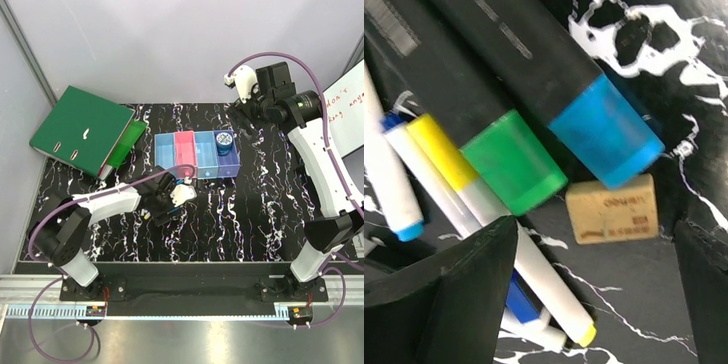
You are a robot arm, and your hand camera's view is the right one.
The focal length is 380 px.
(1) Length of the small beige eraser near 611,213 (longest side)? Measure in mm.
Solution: I'd put the small beige eraser near 611,213 at 33 millimeters.
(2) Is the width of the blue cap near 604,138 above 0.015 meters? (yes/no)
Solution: yes
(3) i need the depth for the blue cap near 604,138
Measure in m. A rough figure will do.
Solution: Approximately 0.13 meters.
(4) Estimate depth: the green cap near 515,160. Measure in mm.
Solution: 135 millimeters or so.
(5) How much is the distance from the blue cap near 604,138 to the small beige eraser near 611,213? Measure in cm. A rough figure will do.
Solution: Around 3 centimeters, point to point.
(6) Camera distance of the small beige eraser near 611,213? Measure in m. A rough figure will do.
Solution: I'd say 0.14 meters.
